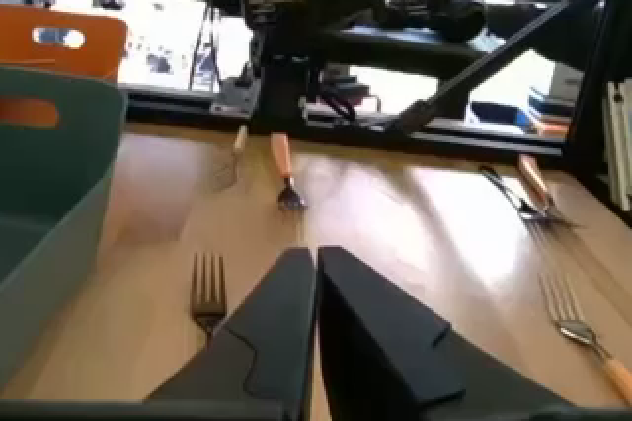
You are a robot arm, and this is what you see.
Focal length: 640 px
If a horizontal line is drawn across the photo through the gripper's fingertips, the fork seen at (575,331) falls below it.
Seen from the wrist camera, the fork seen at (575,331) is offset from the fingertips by 0.212 metres to the right.
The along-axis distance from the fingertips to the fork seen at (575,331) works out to 0.274 metres.
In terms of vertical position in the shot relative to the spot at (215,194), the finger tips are further down.
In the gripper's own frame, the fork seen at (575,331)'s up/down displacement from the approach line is 0.203 metres down.
